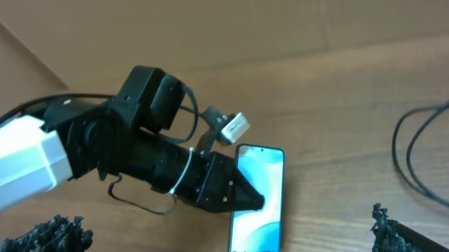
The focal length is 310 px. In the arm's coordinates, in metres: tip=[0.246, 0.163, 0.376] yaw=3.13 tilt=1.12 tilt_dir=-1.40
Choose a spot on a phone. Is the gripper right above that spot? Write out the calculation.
Phone: at (254, 242)
Going straight down, the gripper lands: below the image
Offset right in the image ≈ -0.085 m
Offset up in the image ≈ 0.091 m
Image right, in the arm's axes = (cos(yaw), sin(yaw)) = (cos(3.13), sin(3.13)) = (-1.000, 0.012)
Image up, in the arm's axes = (-sin(yaw), cos(yaw)) = (-0.012, -1.000)
Move = offset right × image right + offset up × image up = -0.085 × (-1.000, 0.012) + 0.091 × (-0.012, -1.000) = (0.084, -0.092) m
Goal = tip + move = (0.246, 0.163) + (0.084, -0.092) = (0.330, 0.071) m
Length of the move = √(0.084² + (-0.092)²) = 0.125 m
Lined up (within 0.02 m)? 0.125 ≥ 0.02, so no
